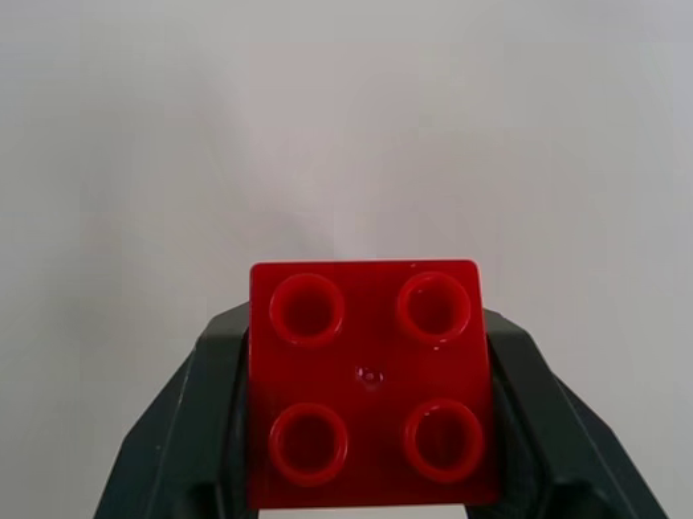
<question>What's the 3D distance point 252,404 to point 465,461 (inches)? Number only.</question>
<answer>1.1</answer>
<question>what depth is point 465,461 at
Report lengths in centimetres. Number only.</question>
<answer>6.5</answer>
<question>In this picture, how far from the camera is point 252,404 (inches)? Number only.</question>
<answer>2.7</answer>
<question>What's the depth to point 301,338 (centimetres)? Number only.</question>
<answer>6.9</answer>
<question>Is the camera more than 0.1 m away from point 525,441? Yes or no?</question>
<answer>No</answer>
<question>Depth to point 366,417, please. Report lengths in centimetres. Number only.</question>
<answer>6.8</answer>
